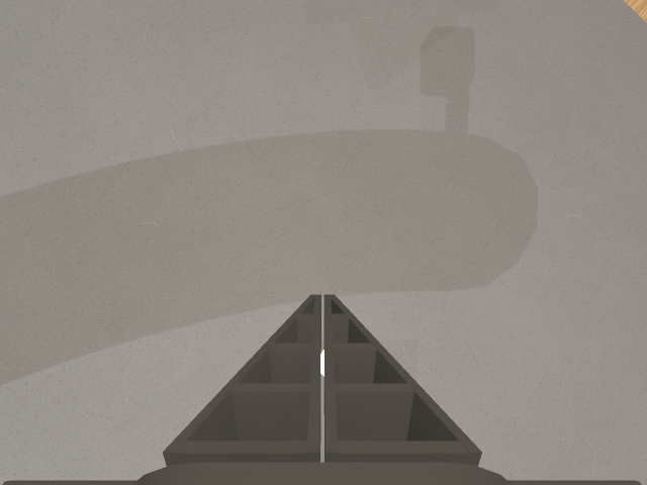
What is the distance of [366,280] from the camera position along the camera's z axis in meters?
0.242

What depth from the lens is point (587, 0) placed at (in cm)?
29.0

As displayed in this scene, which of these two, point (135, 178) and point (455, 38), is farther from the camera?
point (455, 38)

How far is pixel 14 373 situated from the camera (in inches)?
8.27

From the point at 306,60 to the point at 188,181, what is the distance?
12.0cm

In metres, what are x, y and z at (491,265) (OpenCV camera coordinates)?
(0.121, 0.016, 0.255)

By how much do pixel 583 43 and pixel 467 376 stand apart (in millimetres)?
277

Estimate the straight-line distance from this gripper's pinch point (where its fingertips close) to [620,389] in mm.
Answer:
262

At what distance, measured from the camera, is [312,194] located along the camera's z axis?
0.244 m

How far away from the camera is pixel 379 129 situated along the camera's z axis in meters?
0.255

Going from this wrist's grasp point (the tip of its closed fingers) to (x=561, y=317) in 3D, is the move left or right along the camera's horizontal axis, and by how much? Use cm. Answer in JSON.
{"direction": "right", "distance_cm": 17.3}

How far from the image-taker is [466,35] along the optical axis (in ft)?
0.893

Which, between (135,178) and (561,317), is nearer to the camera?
(135,178)

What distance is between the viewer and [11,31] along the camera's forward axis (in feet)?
0.756

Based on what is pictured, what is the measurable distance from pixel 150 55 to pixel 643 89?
37.9cm

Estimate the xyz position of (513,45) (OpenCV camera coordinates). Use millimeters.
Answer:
(147, -153, 276)

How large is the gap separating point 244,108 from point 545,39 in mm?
242

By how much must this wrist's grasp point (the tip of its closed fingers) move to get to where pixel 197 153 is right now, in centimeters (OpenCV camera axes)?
(-8.4, -8.5, 10.6)

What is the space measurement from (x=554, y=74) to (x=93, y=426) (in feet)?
1.329

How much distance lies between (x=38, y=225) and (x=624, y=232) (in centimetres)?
40.9

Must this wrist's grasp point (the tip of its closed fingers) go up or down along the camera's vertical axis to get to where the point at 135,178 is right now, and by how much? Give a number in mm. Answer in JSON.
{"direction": "up", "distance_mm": 67}

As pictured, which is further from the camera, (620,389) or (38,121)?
(620,389)

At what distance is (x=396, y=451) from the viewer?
67 millimetres

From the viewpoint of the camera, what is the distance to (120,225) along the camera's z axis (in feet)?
0.742

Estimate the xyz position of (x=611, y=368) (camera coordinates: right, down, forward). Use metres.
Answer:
(0.209, 0.091, 0.258)
